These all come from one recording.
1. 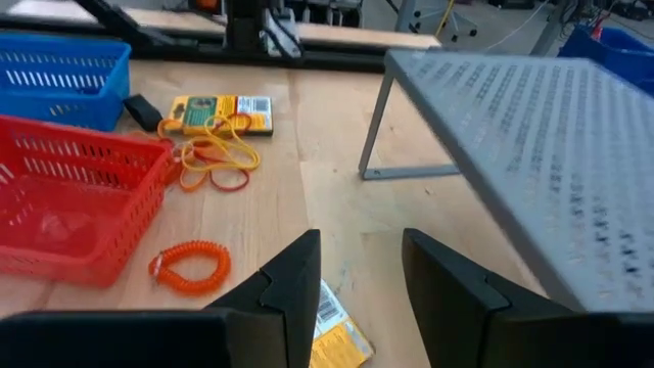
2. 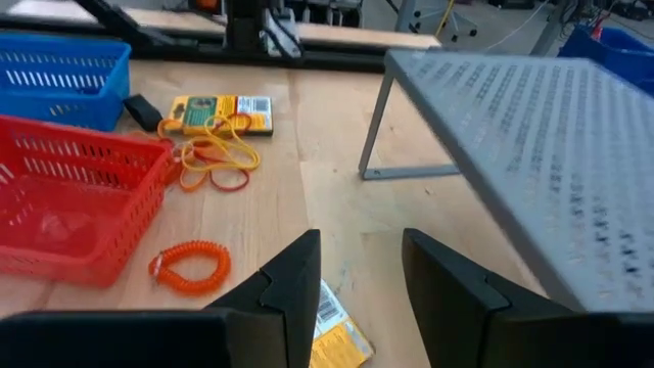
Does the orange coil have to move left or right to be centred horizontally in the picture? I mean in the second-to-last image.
Right

